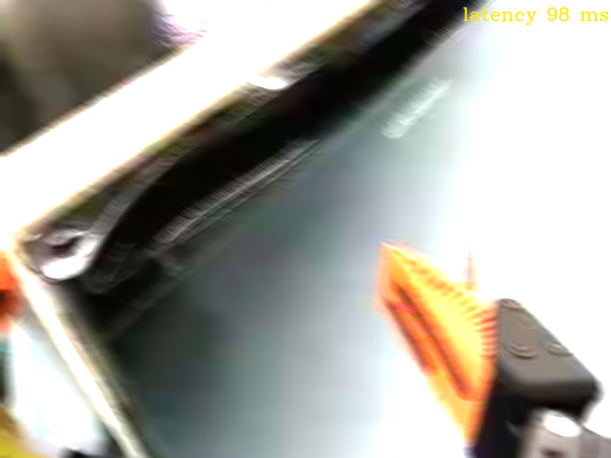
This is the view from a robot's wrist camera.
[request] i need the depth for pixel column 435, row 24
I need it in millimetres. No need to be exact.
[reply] 283
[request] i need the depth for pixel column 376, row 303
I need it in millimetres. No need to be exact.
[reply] 402
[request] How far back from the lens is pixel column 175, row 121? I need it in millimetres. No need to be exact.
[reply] 185
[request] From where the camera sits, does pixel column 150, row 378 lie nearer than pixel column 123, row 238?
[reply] no
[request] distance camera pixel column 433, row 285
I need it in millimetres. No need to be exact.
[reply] 166
